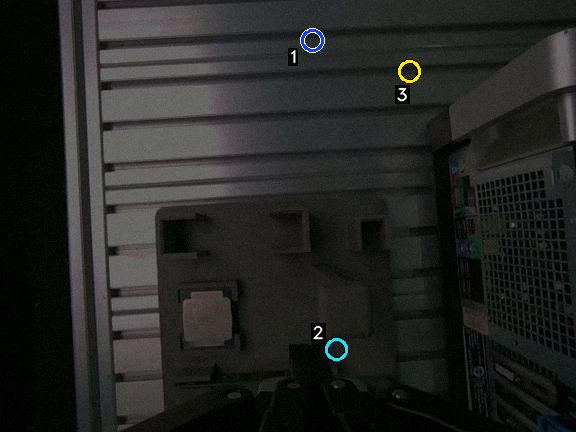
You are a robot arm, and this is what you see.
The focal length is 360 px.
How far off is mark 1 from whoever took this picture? 0.348 metres
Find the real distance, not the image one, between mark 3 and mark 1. 0.100 metres
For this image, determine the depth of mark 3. 0.349 metres
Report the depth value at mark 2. 0.332 metres
